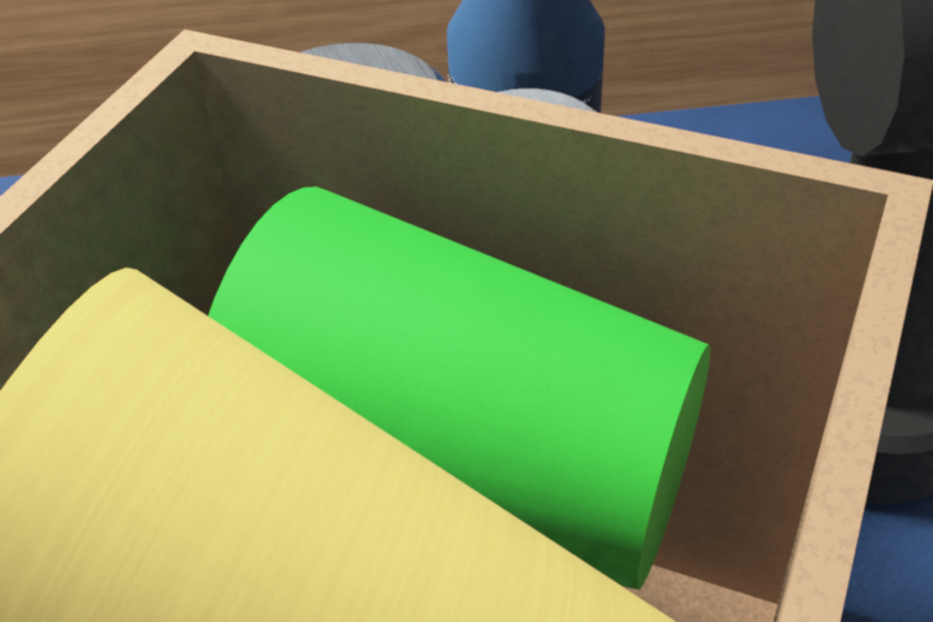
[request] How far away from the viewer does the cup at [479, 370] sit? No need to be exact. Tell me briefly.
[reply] Relative to the camera, the cup at [479, 370] sits at a depth of 10 inches.
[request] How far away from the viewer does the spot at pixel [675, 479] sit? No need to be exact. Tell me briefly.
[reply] Relative to the camera, the spot at pixel [675, 479] sits at a depth of 11 inches.
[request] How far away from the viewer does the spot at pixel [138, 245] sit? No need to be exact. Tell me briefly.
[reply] Relative to the camera, the spot at pixel [138, 245] sits at a depth of 13 inches.
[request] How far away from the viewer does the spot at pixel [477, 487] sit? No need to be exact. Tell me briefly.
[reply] Relative to the camera, the spot at pixel [477, 487] sits at a depth of 10 inches.
